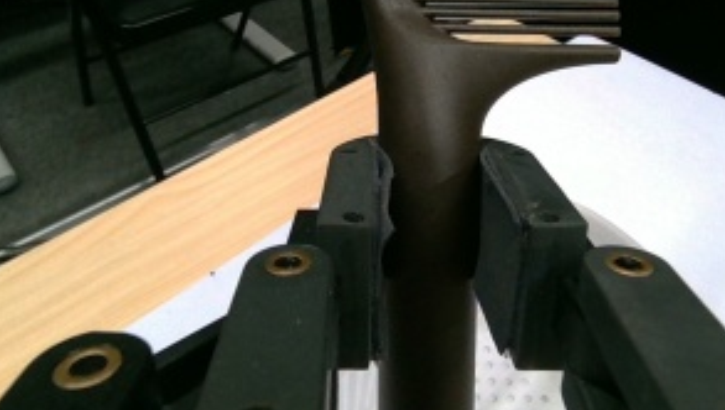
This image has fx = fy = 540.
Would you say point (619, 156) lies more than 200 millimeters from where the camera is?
Yep.
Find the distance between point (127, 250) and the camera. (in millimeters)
337 millimeters.
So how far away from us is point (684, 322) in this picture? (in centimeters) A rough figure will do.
6 centimeters.
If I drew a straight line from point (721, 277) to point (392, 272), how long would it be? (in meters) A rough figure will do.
0.29 meters.
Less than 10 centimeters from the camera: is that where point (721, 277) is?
Nope.
